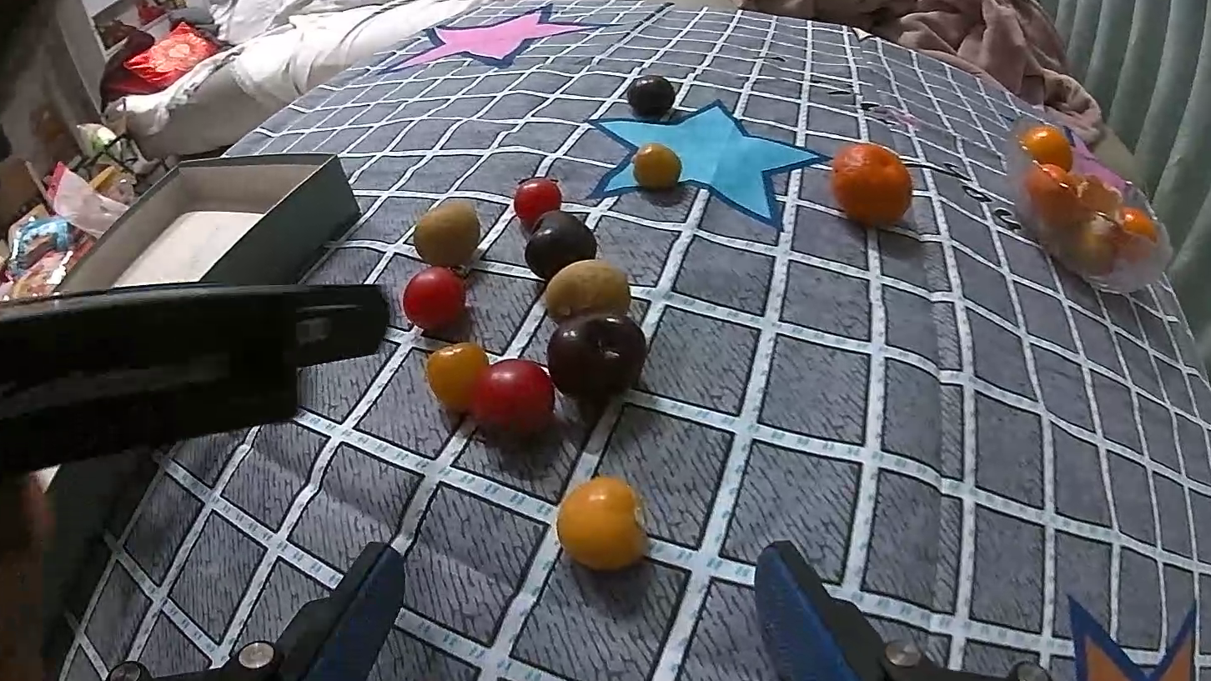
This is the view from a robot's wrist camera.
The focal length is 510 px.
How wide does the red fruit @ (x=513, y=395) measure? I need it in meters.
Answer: Approx. 0.023 m
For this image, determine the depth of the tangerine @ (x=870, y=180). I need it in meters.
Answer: Approx. 0.175 m
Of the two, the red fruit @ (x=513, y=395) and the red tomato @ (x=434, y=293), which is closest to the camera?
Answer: The red fruit
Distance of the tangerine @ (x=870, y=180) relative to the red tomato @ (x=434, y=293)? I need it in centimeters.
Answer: Approx. 18.2 cm
